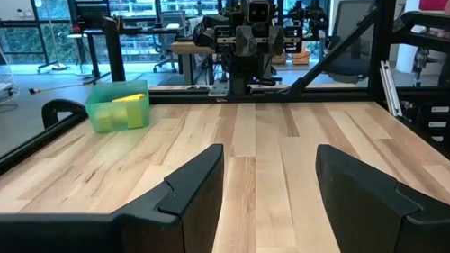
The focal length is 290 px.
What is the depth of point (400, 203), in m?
0.064
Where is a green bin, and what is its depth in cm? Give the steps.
Pixel: (119, 105)
Endpoints: (87, 110), (148, 102)
Size in pixels = √((148 - 87)² + (110 - 102)²) = 62 px
True size ≈ 11.4 cm
Depth = focal length × true size / size in pixels = 290 × 11.4 / 62 = 53.3 cm
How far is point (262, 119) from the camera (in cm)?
56.2
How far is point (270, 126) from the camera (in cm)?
52.9
